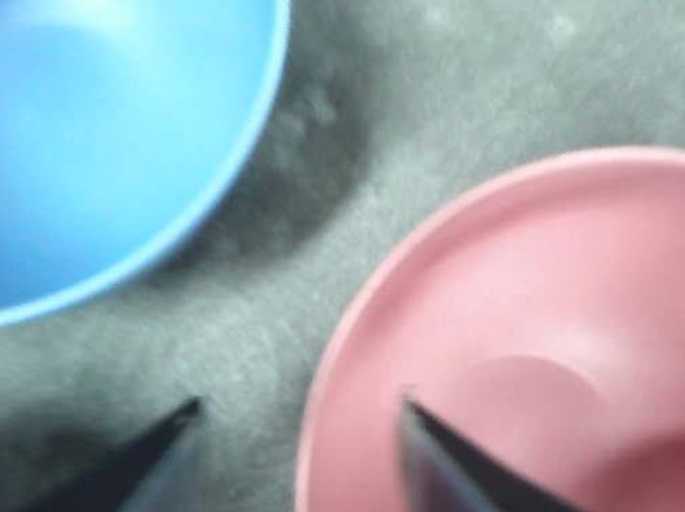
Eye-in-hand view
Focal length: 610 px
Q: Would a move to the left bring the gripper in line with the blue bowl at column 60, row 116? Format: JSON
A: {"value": true}
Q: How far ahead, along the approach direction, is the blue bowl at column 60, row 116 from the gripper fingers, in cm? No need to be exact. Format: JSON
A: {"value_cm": 9}
